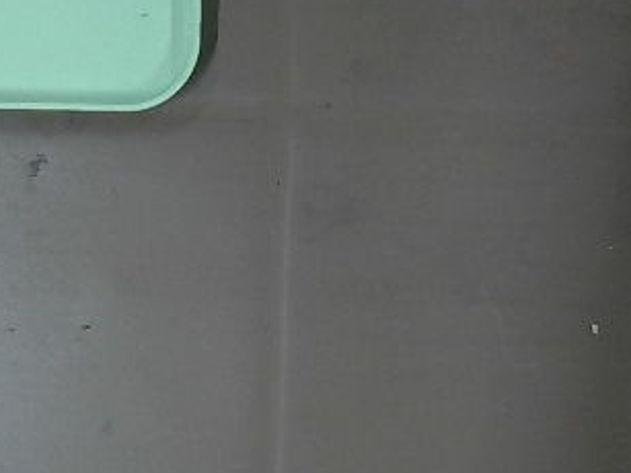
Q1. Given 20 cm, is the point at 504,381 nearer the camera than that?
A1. No

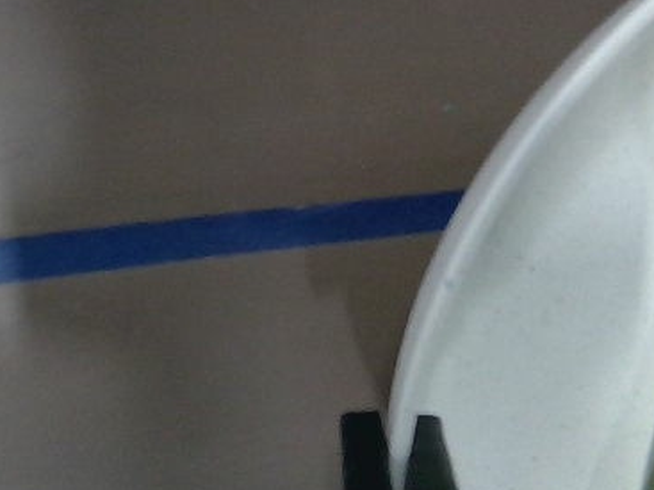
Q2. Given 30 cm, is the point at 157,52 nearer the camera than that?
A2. Yes

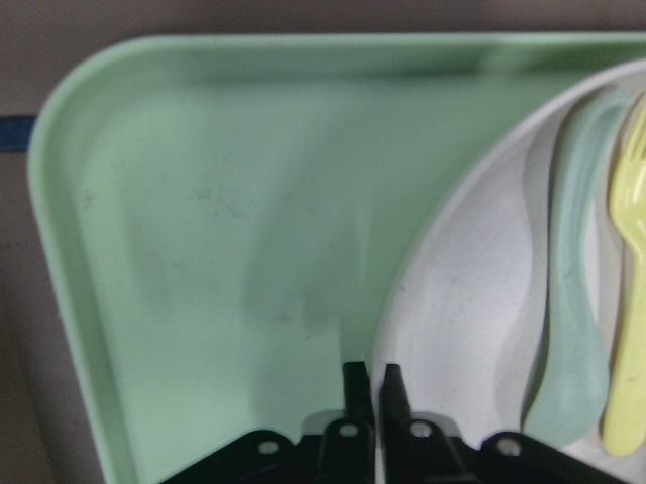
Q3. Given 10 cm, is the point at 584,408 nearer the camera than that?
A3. No

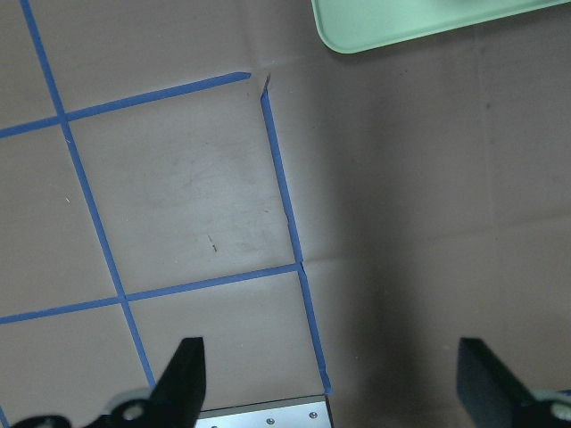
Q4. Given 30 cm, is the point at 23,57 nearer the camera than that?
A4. No

